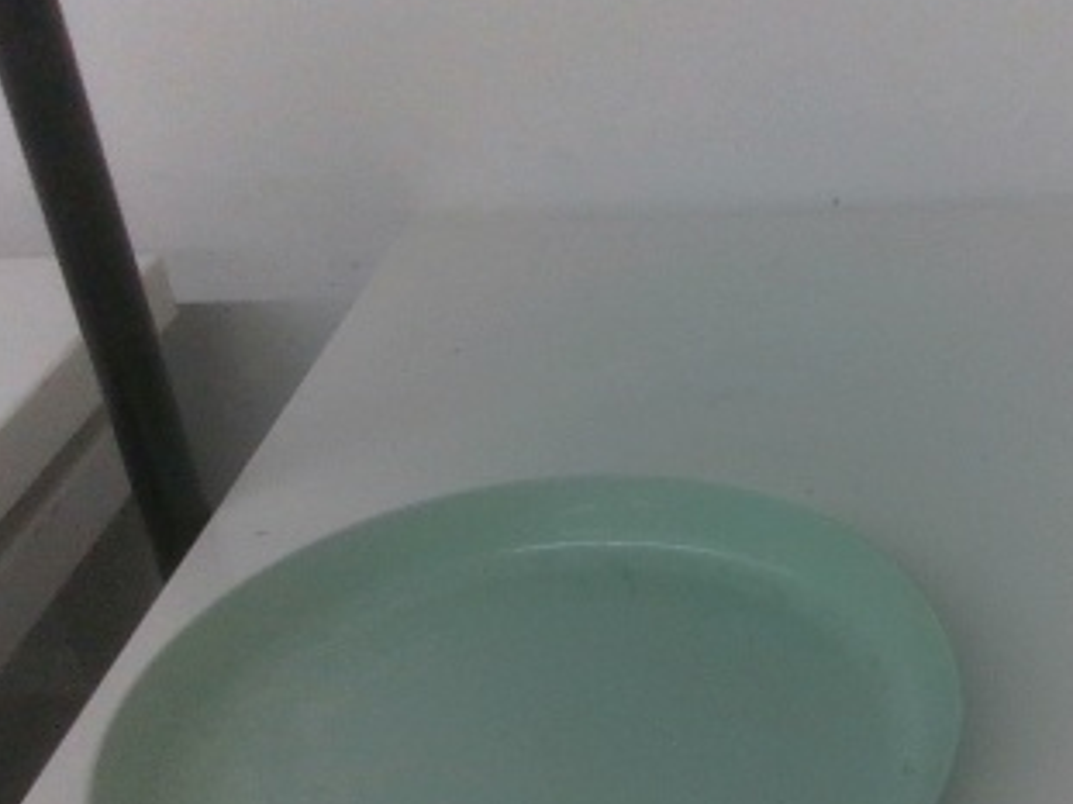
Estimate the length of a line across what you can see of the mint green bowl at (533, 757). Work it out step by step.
True span ~ 18.4 cm
Edges: (94, 772), (950, 772)
Span in the image = 950 - 94 = 856 px
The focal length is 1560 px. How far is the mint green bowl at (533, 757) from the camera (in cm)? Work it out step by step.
Depth = focal length * true span / span in the image = 1560 * 18.4 / 856 = 33.5 cm
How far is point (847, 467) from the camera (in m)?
0.462
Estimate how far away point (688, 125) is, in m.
0.603
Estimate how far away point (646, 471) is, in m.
0.469
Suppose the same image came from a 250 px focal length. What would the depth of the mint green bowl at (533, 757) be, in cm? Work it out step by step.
Depth = focal length * true span / span in the image = 250 * 18.4 / 856 = 5.4 cm
